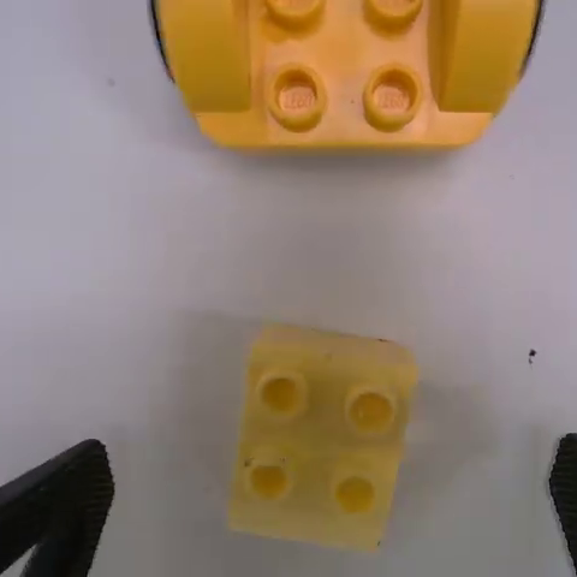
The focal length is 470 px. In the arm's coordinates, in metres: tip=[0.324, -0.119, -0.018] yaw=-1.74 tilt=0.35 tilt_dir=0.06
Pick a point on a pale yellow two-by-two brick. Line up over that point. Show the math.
Pale yellow two-by-two brick: pixel (320, 448)
Where the gripper would land: (332, 463)
Gap right in the image ≈ -0.002 m
Gap up in the image ≈ 0.006 m
Image right, in the arm's axes = (cos(yaw), sin(yaw)) = (cos(-1.74), sin(-1.74)) = (-0.168, -0.986)
Image up, in the arm's axes = (-sin(yaw), cos(yaw)) = (0.986, -0.168)
Move = gap right × image right + gap up × image up = -0.002 × (-0.168, -0.986) + 0.006 × (0.986, -0.168) = (0.006, 0.001) m
Goal = tip + move = (0.324, -0.119) + (0.006, 0.001) = (0.330, -0.118) m
Length of the move = √(0.006² + 0.001²) = 0.006 m
Lined up before moving (within 0.02 m)? 0.006 < 0.02, so yes
